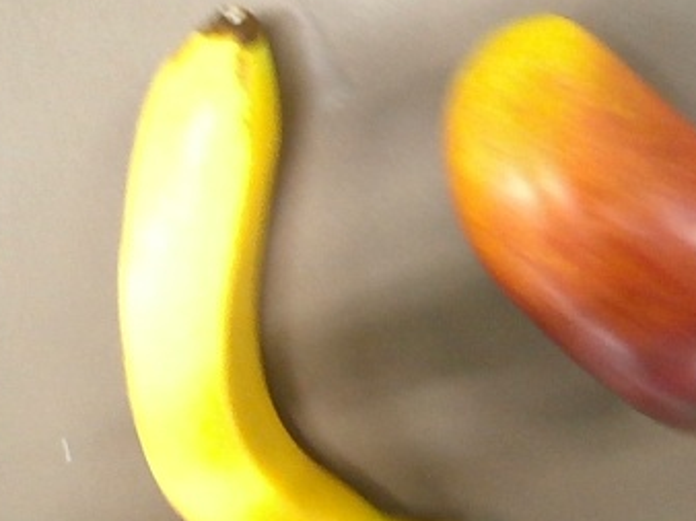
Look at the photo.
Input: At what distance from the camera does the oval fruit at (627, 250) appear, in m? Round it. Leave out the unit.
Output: 0.17
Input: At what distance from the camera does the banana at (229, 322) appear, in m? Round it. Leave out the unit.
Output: 0.23
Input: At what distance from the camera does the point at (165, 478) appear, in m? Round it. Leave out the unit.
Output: 0.24
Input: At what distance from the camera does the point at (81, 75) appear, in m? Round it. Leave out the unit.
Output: 0.24
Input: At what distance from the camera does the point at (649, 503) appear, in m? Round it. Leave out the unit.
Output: 0.26
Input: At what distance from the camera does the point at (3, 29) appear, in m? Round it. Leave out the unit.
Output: 0.24
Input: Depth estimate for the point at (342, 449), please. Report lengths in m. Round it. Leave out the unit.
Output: 0.27
